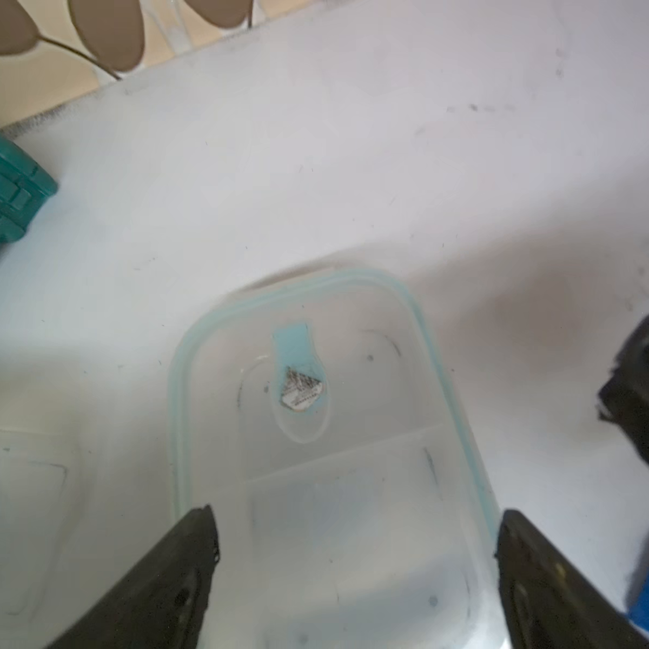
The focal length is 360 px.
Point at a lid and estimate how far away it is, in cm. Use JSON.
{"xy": [322, 442], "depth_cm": 23.3}
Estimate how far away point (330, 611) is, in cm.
20.1
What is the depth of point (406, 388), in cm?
23.9
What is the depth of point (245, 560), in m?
0.215
